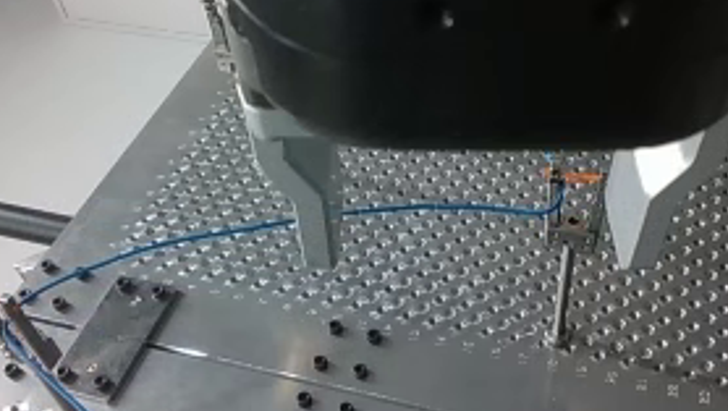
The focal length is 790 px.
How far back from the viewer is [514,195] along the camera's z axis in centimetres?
66.1

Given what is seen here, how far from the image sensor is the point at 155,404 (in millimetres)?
559

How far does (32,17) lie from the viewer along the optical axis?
87.24 inches

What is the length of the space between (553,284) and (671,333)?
0.09m

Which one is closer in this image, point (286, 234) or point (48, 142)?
point (286, 234)

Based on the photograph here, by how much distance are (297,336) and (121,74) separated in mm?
1573

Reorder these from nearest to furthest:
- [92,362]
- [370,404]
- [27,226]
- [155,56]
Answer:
[370,404], [92,362], [27,226], [155,56]

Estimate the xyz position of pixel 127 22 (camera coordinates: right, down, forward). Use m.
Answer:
(-0.609, -0.473, 2.098)

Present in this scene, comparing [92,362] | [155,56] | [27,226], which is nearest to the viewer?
[92,362]

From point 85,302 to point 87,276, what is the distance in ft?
0.09

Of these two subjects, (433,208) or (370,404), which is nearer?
(370,404)

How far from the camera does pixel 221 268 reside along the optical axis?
638 mm

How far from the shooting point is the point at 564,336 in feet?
1.84

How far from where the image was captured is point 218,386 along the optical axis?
0.56 metres

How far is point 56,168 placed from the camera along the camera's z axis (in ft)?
5.90

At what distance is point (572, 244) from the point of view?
0.48m

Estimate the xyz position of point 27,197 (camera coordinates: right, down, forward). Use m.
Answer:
(-0.713, -0.017, 1.750)

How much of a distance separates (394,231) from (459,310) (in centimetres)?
9.5

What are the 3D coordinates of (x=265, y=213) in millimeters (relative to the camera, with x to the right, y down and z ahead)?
(-82, 7, 676)

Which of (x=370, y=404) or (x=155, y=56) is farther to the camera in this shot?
(x=155, y=56)

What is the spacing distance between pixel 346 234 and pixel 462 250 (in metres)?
0.10

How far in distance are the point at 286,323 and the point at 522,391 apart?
179 millimetres

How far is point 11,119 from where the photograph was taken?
1928 millimetres
